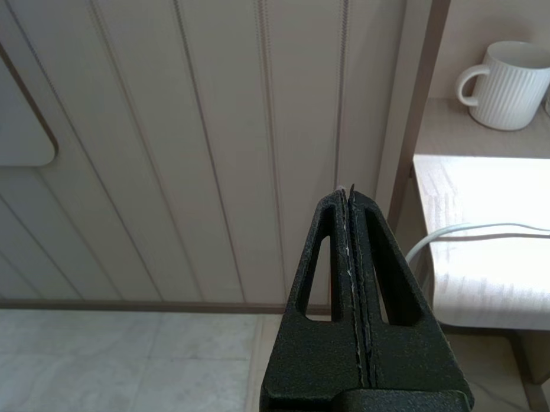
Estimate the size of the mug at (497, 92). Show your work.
Actual size ≈ 13.2 cm
Opposite edges: (483, 124), (521, 42)
Apparent size = √((521 − 483)² + (124 − 42)²) = 90 px
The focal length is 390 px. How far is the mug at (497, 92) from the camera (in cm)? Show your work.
Depth = focal length × actual size / apparent size = 390 × 13.2 / 90 = 57.2 cm
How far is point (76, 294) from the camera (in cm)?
124.0
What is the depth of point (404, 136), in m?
0.521
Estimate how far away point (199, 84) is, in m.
0.705
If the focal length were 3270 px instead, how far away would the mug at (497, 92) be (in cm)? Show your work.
Depth = focal length × actual size / apparent size = 3270 × 13.2 / 90 = 479.6 cm
